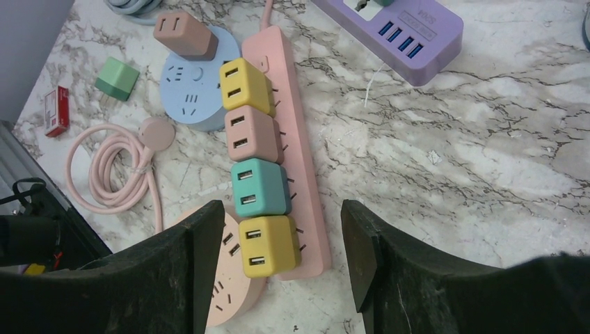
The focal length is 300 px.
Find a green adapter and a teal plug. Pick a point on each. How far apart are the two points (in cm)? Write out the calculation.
Green adapter: pixel (117, 76), depth ≈ 37.7 cm
Teal plug: pixel (259, 177), depth ≈ 21.1 cm
Offset across the image ≈ 23.4 cm
Depth offset = 37.7 - 21.1 = 16.6 cm
Distance = √(offset across the image² + depth offset²) = √(23.4² + 16.6²) = 28.7 cm
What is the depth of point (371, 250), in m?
0.094
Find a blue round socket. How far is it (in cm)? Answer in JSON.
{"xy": [189, 80], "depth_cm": 31.6}
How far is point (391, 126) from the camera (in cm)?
25.2
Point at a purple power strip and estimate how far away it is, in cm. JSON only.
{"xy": [410, 30], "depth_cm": 22.7}
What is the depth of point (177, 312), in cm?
8.7
